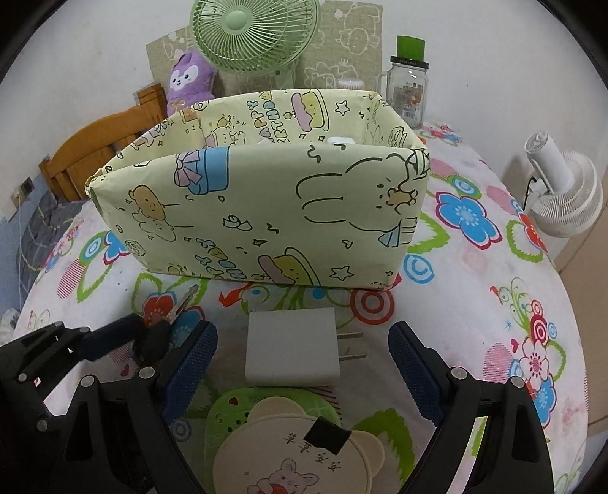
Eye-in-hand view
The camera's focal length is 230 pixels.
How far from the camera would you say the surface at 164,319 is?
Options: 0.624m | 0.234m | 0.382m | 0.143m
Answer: 0.143m
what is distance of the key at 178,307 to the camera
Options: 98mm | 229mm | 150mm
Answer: 150mm
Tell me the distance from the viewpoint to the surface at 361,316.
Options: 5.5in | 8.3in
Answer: 5.5in
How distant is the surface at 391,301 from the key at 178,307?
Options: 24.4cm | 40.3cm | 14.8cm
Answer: 14.8cm
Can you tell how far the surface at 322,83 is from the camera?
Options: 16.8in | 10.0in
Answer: 16.8in
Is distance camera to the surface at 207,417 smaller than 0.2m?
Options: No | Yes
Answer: Yes
